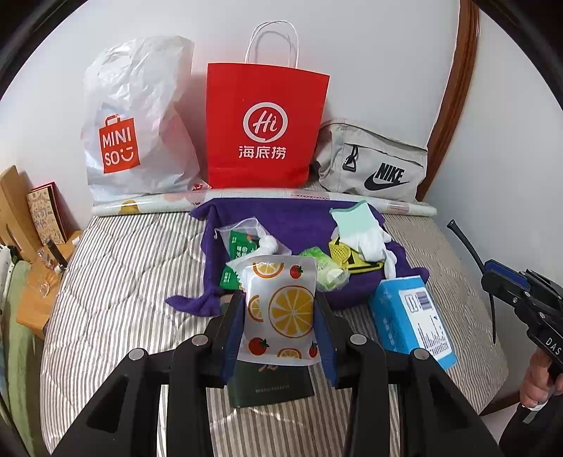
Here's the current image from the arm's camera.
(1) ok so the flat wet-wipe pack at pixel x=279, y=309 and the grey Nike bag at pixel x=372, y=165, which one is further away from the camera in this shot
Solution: grey Nike bag
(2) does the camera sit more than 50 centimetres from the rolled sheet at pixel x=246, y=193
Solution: no
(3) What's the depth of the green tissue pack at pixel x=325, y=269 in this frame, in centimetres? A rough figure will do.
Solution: 31
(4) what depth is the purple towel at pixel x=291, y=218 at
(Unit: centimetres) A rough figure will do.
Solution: 41
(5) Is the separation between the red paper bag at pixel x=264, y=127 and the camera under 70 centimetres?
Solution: yes
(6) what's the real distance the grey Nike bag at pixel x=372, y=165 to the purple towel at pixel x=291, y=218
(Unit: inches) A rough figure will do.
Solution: 9
